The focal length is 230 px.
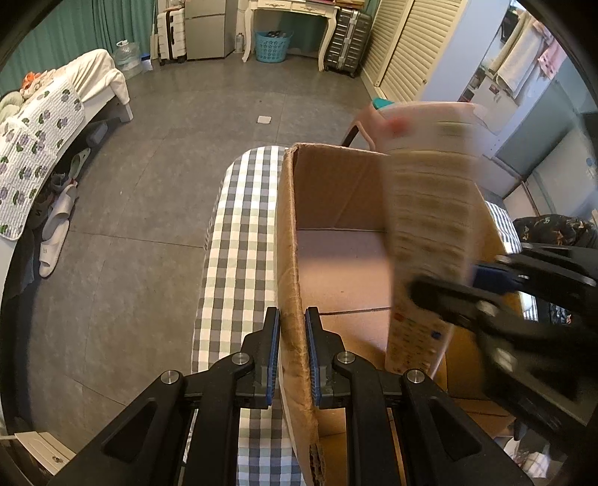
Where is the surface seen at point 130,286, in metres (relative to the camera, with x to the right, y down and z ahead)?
(-0.562, 0.107, 0.662)

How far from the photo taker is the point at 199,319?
19.1 cm

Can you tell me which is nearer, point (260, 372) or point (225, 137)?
point (260, 372)

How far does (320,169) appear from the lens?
16.0 cm

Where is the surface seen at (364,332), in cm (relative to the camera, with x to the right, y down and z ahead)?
(6.9, 7.1, 20.0)

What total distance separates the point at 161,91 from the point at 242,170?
5.740ft

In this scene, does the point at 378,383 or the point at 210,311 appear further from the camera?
the point at 210,311

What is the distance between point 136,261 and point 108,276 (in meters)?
0.138

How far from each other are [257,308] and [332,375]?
0.137 metres

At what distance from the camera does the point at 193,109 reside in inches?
43.37

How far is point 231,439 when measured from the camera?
0.146 feet

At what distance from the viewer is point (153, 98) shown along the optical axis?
1.149 metres

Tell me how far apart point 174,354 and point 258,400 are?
2.280 feet

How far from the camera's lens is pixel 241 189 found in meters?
0.253

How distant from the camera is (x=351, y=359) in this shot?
7.5cm

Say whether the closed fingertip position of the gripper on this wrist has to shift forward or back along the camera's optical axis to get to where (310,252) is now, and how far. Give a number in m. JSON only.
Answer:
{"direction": "forward", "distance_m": 0.095}

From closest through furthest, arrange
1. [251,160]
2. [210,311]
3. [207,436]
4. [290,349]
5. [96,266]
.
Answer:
[207,436]
[290,349]
[210,311]
[251,160]
[96,266]

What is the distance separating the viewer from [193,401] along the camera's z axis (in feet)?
0.201

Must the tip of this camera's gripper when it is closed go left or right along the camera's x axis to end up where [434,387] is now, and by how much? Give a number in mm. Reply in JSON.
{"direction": "right", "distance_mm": 48}

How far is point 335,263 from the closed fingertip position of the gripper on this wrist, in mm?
108

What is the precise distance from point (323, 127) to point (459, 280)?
1.294 meters

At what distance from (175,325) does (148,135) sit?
104.3 cm

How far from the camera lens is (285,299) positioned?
4.32 inches

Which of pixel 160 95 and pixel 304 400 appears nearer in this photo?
pixel 304 400

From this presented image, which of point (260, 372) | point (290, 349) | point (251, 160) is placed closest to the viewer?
point (260, 372)

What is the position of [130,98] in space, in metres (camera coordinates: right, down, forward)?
(-1.261, -1.242, 1.154)

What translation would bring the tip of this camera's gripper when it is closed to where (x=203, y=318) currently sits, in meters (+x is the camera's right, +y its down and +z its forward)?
(-0.077, 0.021, 0.061)
